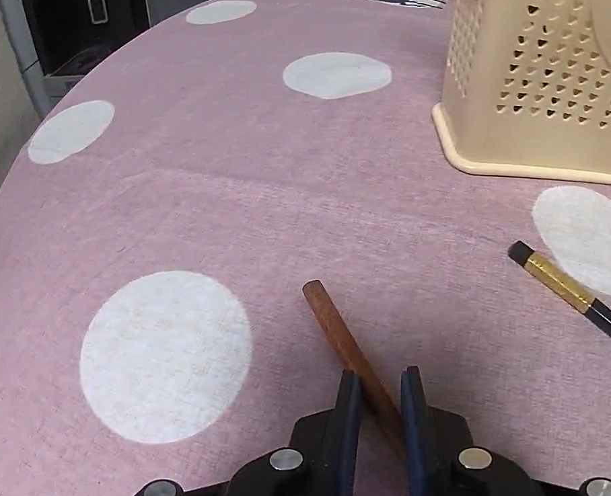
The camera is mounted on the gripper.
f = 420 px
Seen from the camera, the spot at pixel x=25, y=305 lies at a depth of 0.158 meters.
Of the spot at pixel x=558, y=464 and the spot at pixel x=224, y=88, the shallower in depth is the spot at pixel x=558, y=464.
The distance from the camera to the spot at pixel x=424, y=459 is 0.073 meters.
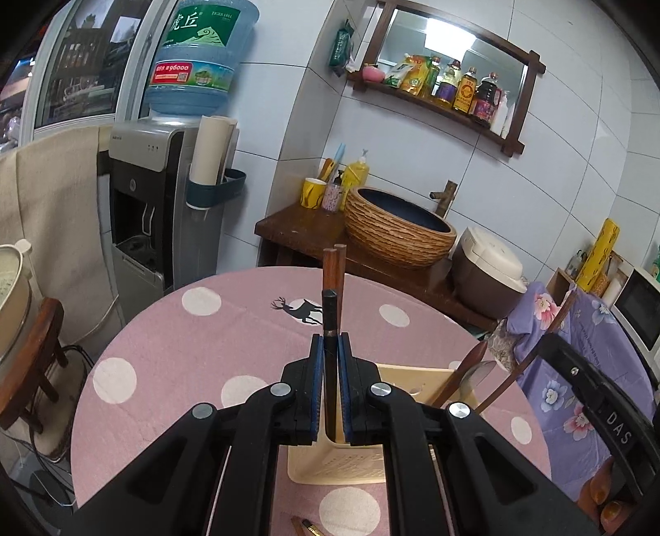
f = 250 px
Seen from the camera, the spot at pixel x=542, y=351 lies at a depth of 0.123 meters.
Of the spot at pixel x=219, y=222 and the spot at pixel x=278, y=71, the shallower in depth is the spot at pixel x=278, y=71.
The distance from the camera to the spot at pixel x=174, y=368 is 0.270 meters.
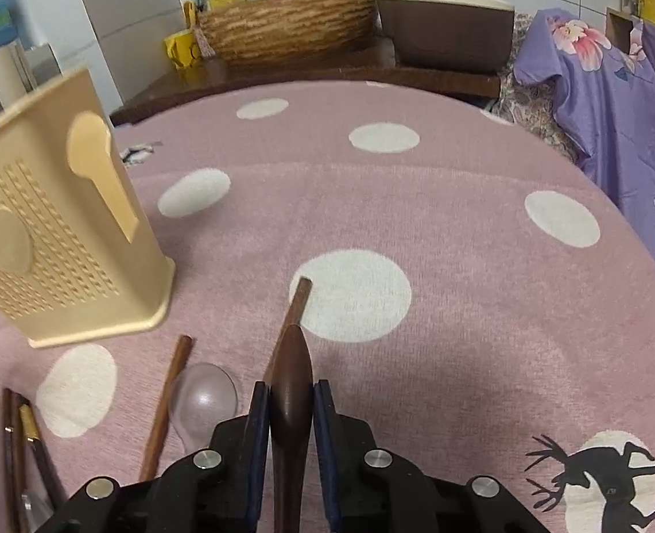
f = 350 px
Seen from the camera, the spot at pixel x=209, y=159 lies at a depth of 0.349 meters.
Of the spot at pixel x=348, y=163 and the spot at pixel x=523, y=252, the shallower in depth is the spot at pixel x=523, y=252.
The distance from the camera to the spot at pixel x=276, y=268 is 0.224 meters.
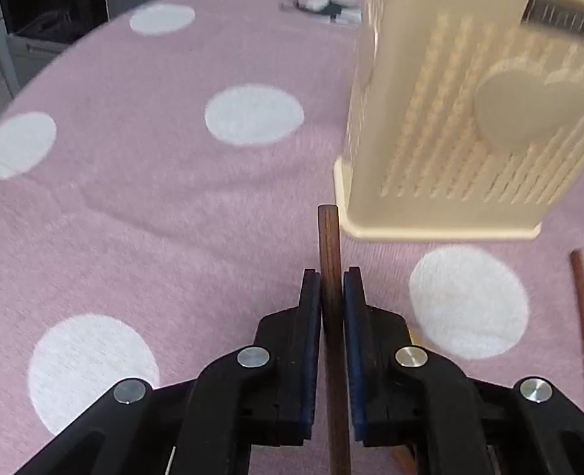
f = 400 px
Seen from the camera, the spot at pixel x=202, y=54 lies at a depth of 0.315 meters.
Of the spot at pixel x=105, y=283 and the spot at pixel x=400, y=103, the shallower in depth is the spot at pixel x=400, y=103.
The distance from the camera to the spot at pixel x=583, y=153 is 0.161 meters.
